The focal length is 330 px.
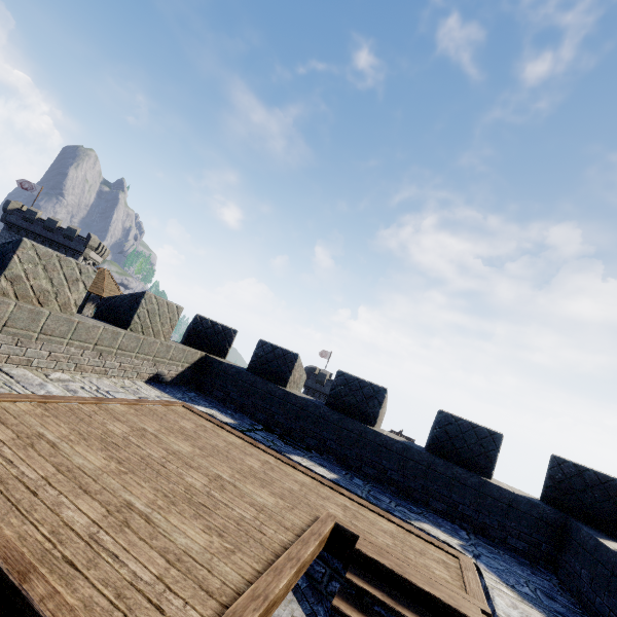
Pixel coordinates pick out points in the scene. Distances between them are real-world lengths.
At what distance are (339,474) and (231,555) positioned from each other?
165 inches

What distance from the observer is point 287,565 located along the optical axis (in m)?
2.99

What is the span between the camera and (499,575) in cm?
487

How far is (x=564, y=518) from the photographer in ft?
19.9

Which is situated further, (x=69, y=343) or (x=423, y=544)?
(x=69, y=343)

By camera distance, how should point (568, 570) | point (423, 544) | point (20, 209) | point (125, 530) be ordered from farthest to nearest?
point (20, 209)
point (568, 570)
point (423, 544)
point (125, 530)

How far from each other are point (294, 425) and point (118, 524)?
5.68 m

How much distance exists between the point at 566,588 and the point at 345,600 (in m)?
4.63

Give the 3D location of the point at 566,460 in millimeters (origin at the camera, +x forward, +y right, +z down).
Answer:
(6687, 5273, 3118)

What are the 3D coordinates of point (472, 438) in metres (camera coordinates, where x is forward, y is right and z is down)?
(7.14, 3.58, 2.85)

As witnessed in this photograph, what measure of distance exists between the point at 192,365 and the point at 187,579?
7.23m

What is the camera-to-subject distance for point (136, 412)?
5.63 meters

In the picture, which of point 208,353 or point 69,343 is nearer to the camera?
point 69,343

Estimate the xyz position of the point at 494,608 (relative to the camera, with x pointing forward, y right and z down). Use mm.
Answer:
(3890, 2211, 3575)

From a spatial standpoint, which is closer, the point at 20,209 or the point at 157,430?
the point at 157,430

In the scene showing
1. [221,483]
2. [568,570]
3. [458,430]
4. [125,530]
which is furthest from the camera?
[458,430]

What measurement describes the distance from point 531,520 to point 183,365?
8.48 m

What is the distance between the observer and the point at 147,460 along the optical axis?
4111 millimetres

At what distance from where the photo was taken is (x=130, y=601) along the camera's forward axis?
2.13m

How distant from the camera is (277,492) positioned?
471 centimetres

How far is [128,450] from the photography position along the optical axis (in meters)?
4.16

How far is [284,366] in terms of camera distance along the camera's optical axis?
9009 millimetres

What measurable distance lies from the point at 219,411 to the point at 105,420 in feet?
11.0
